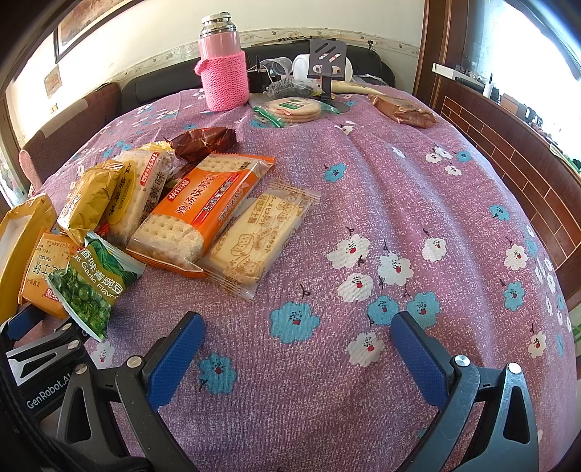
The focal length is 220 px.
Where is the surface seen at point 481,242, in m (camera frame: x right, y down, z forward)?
(0.145, -0.006, 0.131)

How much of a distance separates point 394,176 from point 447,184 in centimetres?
6.0

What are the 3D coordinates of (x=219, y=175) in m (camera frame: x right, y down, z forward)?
(-0.060, -0.058, 0.160)

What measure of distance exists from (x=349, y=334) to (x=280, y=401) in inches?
1.89

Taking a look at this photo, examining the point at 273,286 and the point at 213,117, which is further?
the point at 213,117

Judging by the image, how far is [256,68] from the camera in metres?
0.322

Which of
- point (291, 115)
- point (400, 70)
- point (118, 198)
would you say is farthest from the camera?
point (400, 70)

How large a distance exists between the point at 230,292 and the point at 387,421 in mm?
109

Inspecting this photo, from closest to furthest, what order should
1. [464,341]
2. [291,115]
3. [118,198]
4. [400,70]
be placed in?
[464,341] → [118,198] → [291,115] → [400,70]

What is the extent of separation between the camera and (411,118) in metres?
0.253

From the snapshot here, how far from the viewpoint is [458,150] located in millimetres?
211

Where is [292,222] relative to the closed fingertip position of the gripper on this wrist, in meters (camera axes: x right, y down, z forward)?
(-0.004, -0.054, 0.013)

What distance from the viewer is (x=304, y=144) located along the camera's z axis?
21.4 centimetres

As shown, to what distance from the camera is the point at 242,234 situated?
13.5cm

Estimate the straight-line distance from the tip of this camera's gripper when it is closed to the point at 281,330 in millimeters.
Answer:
22

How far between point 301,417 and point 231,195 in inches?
5.43

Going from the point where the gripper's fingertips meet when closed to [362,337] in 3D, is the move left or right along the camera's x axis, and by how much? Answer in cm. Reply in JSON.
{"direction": "right", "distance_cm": 3.3}

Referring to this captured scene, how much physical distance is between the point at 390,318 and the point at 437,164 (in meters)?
0.185

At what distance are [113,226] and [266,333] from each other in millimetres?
144

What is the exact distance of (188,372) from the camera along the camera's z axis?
0.308 ft

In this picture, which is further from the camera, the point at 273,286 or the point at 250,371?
the point at 273,286

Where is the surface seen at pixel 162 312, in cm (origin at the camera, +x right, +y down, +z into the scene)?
(-8.0, 3.7, 11.3)

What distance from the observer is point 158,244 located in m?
0.120

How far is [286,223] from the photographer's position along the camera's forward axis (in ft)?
0.464

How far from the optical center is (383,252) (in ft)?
0.438

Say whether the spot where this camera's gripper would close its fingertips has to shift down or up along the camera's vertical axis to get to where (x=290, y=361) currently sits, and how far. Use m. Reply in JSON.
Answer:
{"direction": "down", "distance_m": 0.018}

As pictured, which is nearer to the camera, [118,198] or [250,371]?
[250,371]
